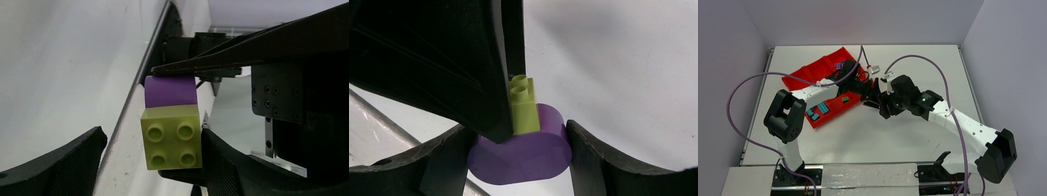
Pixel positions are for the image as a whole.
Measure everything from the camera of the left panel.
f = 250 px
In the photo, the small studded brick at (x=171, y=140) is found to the right of the gripper.
